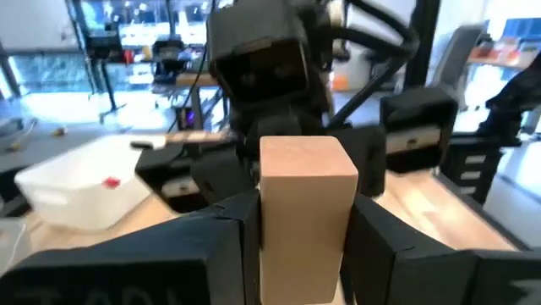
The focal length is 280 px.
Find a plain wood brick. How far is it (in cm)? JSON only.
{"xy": [306, 211], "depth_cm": 8.7}
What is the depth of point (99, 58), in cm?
367.9
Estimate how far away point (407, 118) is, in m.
0.153
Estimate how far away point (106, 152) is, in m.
0.536
